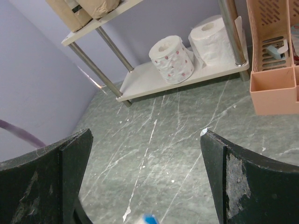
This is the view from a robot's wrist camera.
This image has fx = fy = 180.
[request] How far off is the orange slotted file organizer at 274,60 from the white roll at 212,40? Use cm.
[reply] 20.0 cm
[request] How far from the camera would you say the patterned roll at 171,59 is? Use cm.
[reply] 53.9 cm
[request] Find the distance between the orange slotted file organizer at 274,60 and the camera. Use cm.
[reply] 53.6 cm
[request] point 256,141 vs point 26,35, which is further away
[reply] point 26,35
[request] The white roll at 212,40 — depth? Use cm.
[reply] 50.5 cm
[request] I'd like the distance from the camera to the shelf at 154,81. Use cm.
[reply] 69.0 cm
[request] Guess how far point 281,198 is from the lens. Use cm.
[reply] 6.1 cm
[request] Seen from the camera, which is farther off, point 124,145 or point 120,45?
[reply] point 120,45
